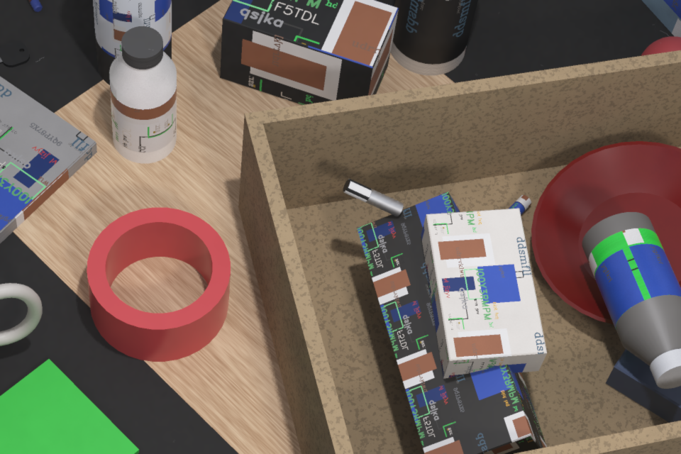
- The battery at (373,197) is how far from the camera in centimetres?
- 108.4cm.
- Please tell me the depth of the bottle at (143,97) as seen from the camera. In centimetres, please.
- 113.3cm.
- Give an estimate of the distance between the battery at (373,197) and the box at (482,291). In centimetres, please.
- 11.0cm.
- depth from camera for the box at (482,291)
In centimetres, please.
- 103.0cm.
- Given 150cm, is the spot at (27,153) nearer the camera than that?
- Yep.
